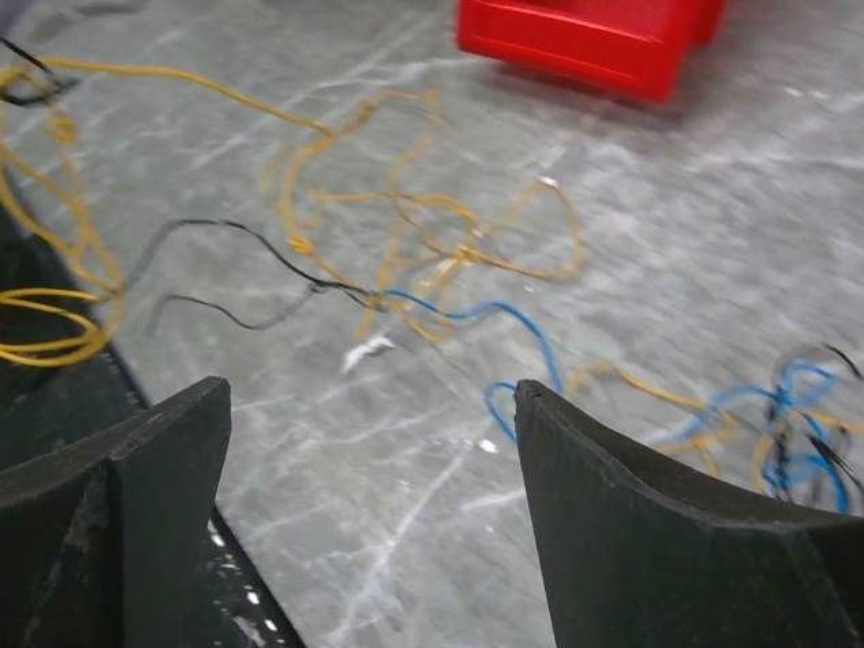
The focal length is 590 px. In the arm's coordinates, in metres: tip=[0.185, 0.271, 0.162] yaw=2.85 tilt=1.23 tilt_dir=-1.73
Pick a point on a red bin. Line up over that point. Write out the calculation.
Red bin: at (612, 42)
Going straight down, the gripper lands at: (496, 457)
Gap right in the image ≈ 0.077 m
Gap up in the image ≈ 0.185 m
Image right, in the arm's axes = (cos(yaw), sin(yaw)) = (cos(2.85), sin(2.85)) = (-0.958, 0.287)
Image up, in the arm's axes = (-sin(yaw), cos(yaw)) = (-0.287, -0.958)
Move = gap right · image right + gap up · image up = 0.077 · (-0.958, 0.287) + 0.185 · (-0.287, -0.958) = (-0.127, -0.155) m
Target = tip + move = (0.185, 0.271) + (-0.127, -0.155) = (0.058, 0.116) m
Length of the move = √((-0.127)² + (-0.155)²) = 0.200 m
Lined up before the move (within 0.02 m)? 0.200 ≥ 0.02, so no
